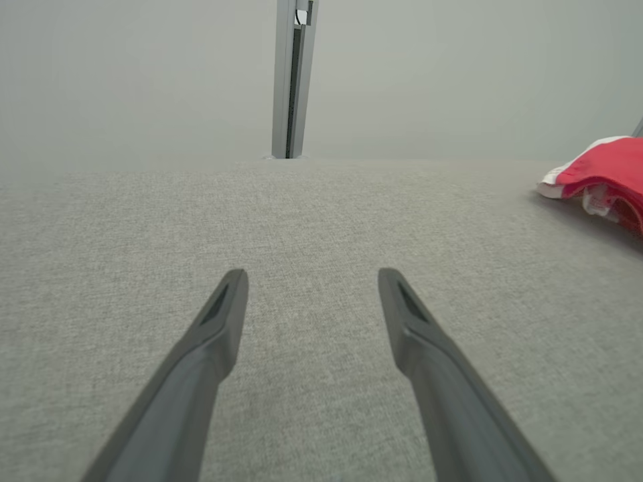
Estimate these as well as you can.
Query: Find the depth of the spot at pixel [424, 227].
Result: 23.6 cm.
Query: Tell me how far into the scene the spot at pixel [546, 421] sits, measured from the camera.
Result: 12.4 cm.
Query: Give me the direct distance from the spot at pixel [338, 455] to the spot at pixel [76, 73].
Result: 64.8 cm.
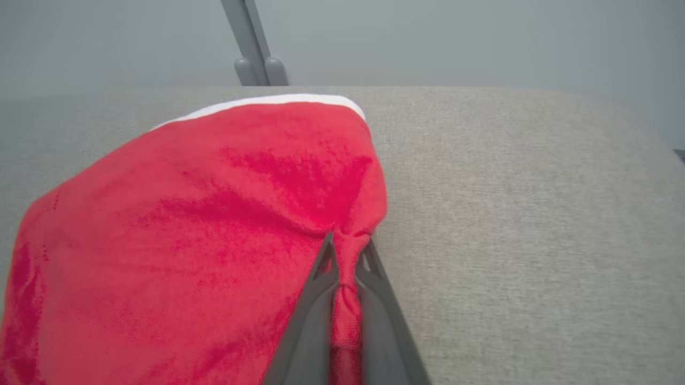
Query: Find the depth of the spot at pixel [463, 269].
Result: 14.3 cm.
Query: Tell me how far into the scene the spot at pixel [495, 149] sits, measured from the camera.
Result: 19.9 cm.
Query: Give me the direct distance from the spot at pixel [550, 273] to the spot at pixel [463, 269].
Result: 4.6 cm.
